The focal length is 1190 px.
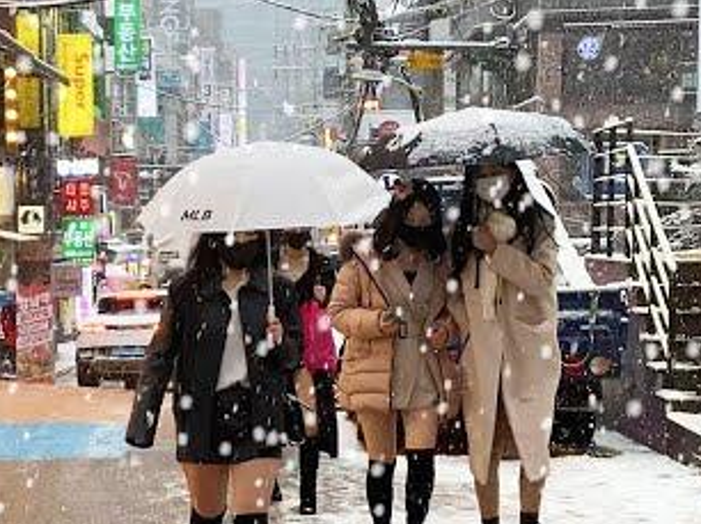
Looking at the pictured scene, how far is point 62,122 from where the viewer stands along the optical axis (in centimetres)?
4327

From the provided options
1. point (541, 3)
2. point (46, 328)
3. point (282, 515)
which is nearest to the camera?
point (282, 515)

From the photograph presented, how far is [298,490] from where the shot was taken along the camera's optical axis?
9.39 metres

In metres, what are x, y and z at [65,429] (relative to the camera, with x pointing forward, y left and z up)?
(13.12, 3.15, -1.85)

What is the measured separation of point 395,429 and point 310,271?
6.28 ft

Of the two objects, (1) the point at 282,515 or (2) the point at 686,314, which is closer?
(1) the point at 282,515

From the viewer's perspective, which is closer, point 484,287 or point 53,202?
point 484,287

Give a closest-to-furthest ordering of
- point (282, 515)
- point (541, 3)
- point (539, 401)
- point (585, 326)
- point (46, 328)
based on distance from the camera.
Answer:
1. point (539, 401)
2. point (282, 515)
3. point (585, 326)
4. point (46, 328)
5. point (541, 3)

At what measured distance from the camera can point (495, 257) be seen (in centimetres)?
678

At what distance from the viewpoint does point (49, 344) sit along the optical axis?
31.9 metres

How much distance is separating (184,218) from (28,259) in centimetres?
3878

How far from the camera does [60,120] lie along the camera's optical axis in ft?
143

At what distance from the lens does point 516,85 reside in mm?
44525

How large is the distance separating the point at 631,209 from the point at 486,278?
653 centimetres

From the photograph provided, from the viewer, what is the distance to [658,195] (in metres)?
20.6

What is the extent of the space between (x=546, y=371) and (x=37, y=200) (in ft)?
121

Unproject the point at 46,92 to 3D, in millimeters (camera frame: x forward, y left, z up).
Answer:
(43687, 10989, 6122)

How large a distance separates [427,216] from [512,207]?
504mm

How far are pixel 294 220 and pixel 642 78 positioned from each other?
1529 inches

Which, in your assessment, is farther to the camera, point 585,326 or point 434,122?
point 585,326

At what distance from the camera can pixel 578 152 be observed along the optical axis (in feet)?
25.2

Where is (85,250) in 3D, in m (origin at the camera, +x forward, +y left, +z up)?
(44.08, 9.74, 0.41)

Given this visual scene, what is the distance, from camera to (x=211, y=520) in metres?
5.78
